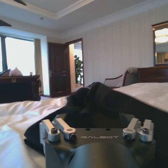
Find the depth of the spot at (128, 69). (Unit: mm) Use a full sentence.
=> The estimated depth of the spot at (128, 69) from the camera is 2911 millimeters.
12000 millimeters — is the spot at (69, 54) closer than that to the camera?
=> Yes.
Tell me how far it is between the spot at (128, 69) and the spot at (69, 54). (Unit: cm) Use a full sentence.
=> Measured in 3D, the distance from the spot at (128, 69) to the spot at (69, 54) is 278.3 centimeters.
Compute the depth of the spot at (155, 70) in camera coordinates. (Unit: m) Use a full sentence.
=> The distance from the camera to the spot at (155, 70) is 2.757 meters.
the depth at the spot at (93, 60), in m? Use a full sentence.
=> The spot at (93, 60) lies at roughly 4.371 meters from the camera.
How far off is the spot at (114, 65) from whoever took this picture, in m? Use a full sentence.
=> The estimated depth of the spot at (114, 65) from the camera is 3.884 meters.
